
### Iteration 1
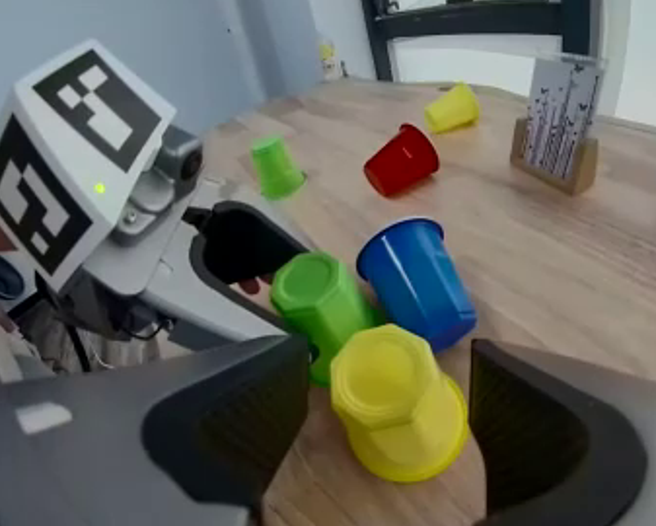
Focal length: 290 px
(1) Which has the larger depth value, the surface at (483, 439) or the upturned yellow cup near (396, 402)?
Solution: The upturned yellow cup near (396, 402).
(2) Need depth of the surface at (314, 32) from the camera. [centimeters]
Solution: 99.1 cm.
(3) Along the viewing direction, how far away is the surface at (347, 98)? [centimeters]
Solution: 75.2 cm.
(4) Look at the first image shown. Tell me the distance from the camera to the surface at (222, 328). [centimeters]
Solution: 14.6 cm.
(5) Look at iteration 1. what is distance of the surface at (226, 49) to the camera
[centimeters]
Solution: 165.4 cm.

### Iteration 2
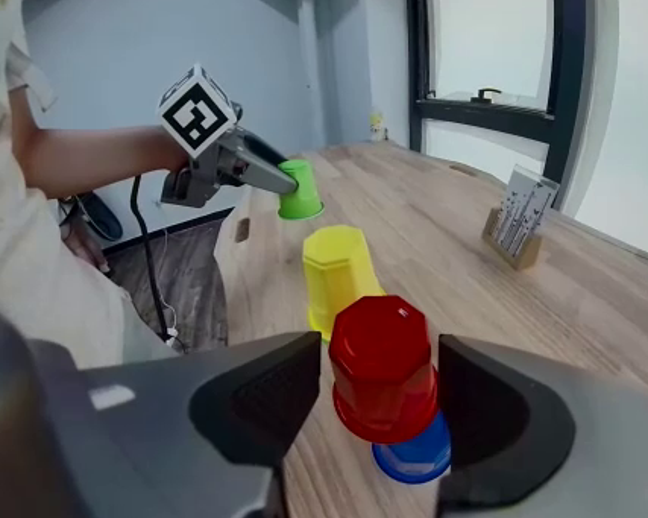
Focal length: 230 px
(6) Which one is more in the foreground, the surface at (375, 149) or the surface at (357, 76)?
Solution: The surface at (375, 149).
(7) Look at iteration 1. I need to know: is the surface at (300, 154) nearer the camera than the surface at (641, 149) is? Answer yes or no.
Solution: No.
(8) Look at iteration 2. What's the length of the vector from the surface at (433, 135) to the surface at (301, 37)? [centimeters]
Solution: 132.4 cm.
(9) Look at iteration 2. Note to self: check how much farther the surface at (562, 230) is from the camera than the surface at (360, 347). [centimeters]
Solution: 20.6 cm.
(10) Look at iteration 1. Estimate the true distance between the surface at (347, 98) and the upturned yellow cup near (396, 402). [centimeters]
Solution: 82.4 cm.
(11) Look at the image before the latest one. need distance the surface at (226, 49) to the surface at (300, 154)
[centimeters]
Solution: 177.5 cm.
